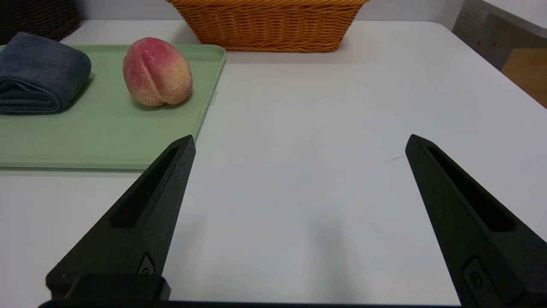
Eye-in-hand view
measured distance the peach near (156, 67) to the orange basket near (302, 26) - 0.229 m
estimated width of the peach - 0.069 m
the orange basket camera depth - 0.410 m
